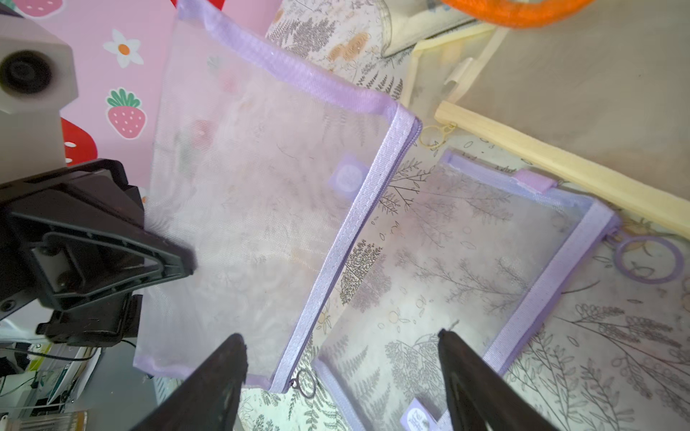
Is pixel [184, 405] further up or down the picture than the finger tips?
Down.
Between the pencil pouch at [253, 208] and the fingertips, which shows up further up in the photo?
The pencil pouch at [253, 208].
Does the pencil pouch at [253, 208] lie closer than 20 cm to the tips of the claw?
Yep.
